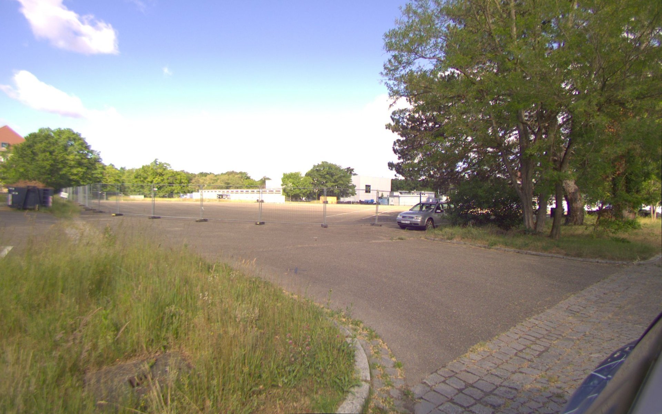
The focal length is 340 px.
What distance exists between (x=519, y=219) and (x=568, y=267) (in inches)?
261

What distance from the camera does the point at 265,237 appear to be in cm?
1241

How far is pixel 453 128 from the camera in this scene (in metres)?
12.8

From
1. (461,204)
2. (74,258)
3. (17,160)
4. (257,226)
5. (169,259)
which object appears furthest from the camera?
(17,160)

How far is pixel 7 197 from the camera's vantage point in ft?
75.0

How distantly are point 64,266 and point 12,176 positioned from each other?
7472 cm

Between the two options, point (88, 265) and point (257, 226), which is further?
point (257, 226)

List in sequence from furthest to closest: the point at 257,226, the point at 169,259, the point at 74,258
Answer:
the point at 257,226 > the point at 169,259 > the point at 74,258

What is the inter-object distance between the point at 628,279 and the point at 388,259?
16.6ft

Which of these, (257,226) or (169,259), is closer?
(169,259)

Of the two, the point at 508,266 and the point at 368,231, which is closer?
the point at 508,266

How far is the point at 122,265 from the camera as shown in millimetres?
5496

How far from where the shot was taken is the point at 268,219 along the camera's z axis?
71.5ft

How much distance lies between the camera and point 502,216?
49.4 feet

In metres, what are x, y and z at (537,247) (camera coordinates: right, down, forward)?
(6.66, 1.34, 10.80)

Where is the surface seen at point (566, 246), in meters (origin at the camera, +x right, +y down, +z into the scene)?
(7.43, 1.31, 10.60)

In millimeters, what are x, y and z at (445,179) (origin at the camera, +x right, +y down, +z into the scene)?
(7554, -1413, 21655)

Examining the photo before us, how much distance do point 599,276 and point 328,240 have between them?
7.44 metres

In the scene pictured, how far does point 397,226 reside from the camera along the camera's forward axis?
18.7 m

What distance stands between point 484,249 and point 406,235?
4143 millimetres

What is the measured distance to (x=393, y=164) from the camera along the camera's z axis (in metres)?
21.7

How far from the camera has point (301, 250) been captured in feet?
31.7

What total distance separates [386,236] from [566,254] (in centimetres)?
628
